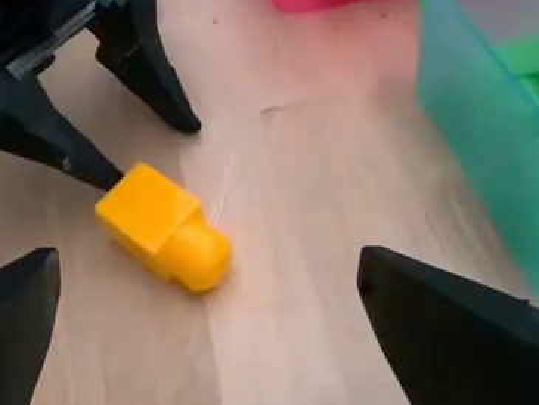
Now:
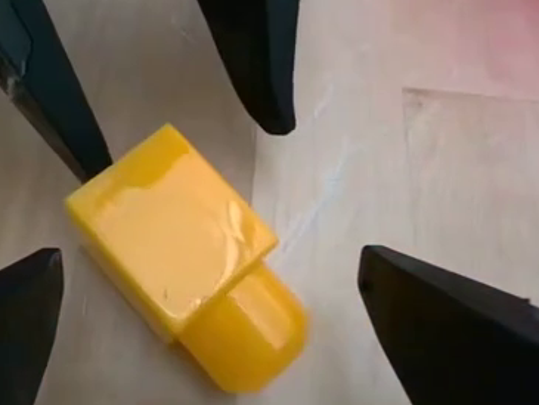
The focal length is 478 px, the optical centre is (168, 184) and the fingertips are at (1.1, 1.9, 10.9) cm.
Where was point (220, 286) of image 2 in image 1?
[174, 229]
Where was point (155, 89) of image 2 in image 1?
[122, 150]
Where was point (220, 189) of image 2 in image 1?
[170, 186]
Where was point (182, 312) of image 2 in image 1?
[156, 247]
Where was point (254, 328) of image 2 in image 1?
[194, 247]
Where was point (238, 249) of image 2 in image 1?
[181, 211]
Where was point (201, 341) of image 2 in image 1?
[172, 261]
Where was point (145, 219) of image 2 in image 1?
[135, 207]
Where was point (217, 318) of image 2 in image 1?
[174, 245]
